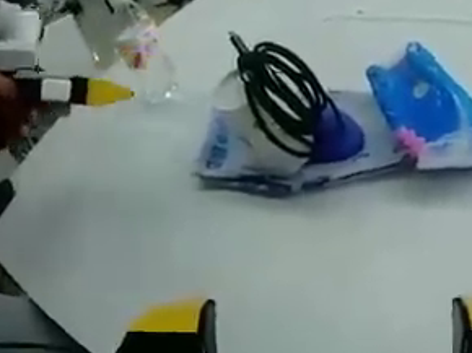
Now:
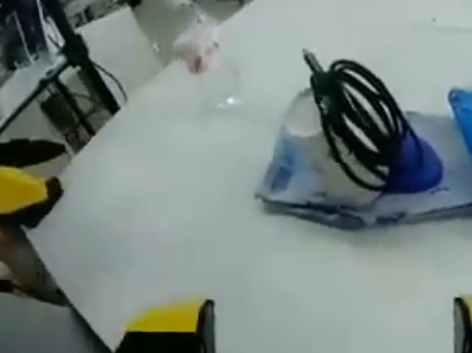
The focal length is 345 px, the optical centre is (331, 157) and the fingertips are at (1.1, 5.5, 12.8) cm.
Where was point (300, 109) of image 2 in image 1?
[227, 89]
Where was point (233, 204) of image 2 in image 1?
[173, 184]
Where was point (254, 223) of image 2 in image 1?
[193, 201]
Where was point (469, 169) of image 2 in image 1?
[387, 135]
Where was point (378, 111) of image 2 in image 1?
[301, 88]
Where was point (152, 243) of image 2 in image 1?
[100, 228]
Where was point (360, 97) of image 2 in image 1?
[284, 76]
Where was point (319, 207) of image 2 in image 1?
[250, 178]
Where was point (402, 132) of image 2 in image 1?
[323, 104]
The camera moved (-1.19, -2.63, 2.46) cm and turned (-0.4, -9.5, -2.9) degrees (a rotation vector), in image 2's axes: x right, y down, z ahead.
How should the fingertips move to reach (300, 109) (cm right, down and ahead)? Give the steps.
Same point in image 1: (227, 89)
Lens distortion: too large to triangulate
Depth by eye ~ 25.1 cm
Right of the camera = (x - centre x) * depth / focal length = (300 - 331) * 25.1 / 345 = -2.3 cm
Down from the camera = (y - centre y) * depth / focal length = (109 - 157) * 25.1 / 345 = -3.5 cm
From the fingertips = (right, down, depth) - fingertips = (-2.3, -3.5, 25.1) - (1.1, 5.5, 12.8) = (-3.4, -9.0, 12.3) cm
Between the fingers? no
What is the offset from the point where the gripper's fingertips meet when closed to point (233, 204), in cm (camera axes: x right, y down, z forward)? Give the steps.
Same point in image 1: (173, 184)
Lens distortion: noticeable, but triangulation still works here
Corrected for the turn = (173, 184) rotated by (0.4, 9.5, 2.9) degrees = (237, 174)
Parallax in y = 174 - 204 = -30 px
Pixels from centre = 174 - 157 = 17 px
Depth = (focal length * move down - pixels from centre * move ahead) / parallax = (345 * (-2.63) - 17 * 2.46) / (-30) = (-907.35 - 41.82) / (-30) = -949.17 / (-30) = 31.6 cm
Right of the camera ~ -9.3 cm
Down from the camera ~ 4.5 cm
From the fingertips = (right, down, depth) - fingertips = (-9.3, 4.5, 31.6) - (1.1, 5.5, 12.8) = (-10.4, -1.0, 18.8) cm
Between the fingers? no
